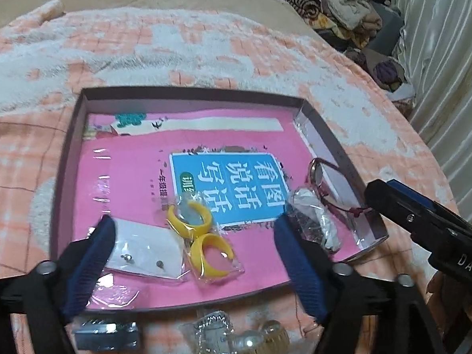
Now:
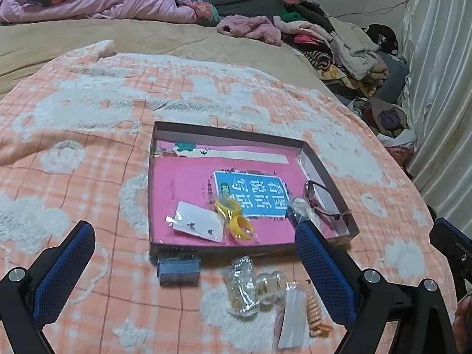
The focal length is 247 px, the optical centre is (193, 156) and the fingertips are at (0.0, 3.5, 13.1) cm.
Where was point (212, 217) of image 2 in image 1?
[163, 239]
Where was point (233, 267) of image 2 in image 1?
[197, 327]
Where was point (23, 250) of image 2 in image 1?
out of view
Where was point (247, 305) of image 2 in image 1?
out of view
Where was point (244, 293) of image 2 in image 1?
out of view
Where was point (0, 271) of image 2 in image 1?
out of view
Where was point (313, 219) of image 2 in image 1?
[327, 226]
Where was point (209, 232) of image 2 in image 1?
[158, 265]
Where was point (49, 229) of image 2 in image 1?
out of view
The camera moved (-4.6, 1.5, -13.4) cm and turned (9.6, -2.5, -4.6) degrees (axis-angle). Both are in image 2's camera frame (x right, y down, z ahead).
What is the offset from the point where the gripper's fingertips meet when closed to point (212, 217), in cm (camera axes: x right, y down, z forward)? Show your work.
In image 1: (163, 239)
Lens distortion: small
Corrected for the turn = (163, 239) rotated by (-9.6, 2.5, 4.6) degrees = (163, 285)
Shift in y = 285 - 217 = 68 px
Pixels from centre = 285 - 156 = 129 px
Depth = (focal length × move down - pixels from centre × move ahead) / shift = (247 × 1.5 - 129 × (-13.4)) / 68 = (370.5 - (-1728.6)) / 68 = 2099.1 / 68 = 30.9 cm
Right of the camera ≈ 2.4 cm
Down from the camera ≈ 7.8 cm
From the fingertips = (right, down, depth) - fingertips = (2.4, 7.8, 30.9) - (0.0, 3.5, 13.1) = (2.4, 4.3, 17.8) cm
Between the fingers? no
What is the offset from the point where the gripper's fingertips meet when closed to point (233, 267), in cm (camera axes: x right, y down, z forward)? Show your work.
In image 1: (197, 327)
Lens distortion: too large to triangulate
Estimated depth ≈ 25.2 cm
Right of the camera ≈ 4.4 cm
Down from the camera ≈ 12.3 cm
From the fingertips = (right, down, depth) - fingertips = (4.4, 12.3, 25.2) - (0.0, 3.5, 13.1) = (4.4, 8.8, 12.1) cm
Between the fingers? no
